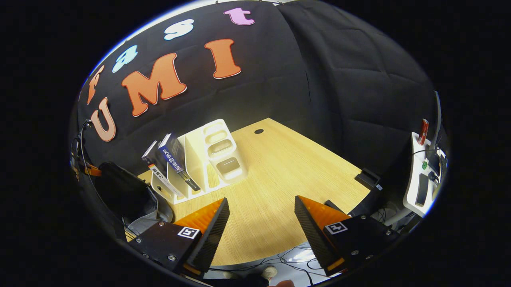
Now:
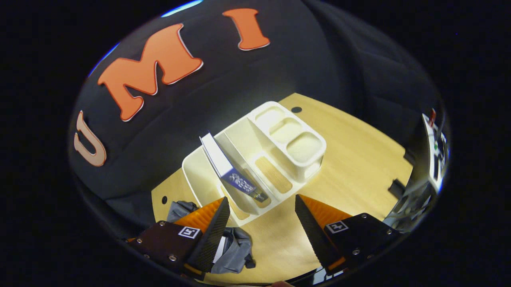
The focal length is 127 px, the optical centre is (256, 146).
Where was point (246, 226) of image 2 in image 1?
[177, 205]
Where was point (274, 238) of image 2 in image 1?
hidden
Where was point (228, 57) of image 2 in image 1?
[207, 86]
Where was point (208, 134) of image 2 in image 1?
[171, 133]
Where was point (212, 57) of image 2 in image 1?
[194, 84]
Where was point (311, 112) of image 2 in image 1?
[268, 133]
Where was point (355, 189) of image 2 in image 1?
[266, 197]
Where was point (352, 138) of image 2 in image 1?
[288, 154]
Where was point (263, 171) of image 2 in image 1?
[208, 170]
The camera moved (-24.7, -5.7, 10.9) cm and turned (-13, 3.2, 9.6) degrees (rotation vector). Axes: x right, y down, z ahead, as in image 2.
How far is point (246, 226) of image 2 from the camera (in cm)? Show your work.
In image 1: (177, 205)
Lens distortion: too large to triangulate
Estimated depth ≈ 31.3 cm
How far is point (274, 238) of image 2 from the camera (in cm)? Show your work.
In image 1: hidden, so can't triangulate
Estimated depth ≈ 25.8 cm
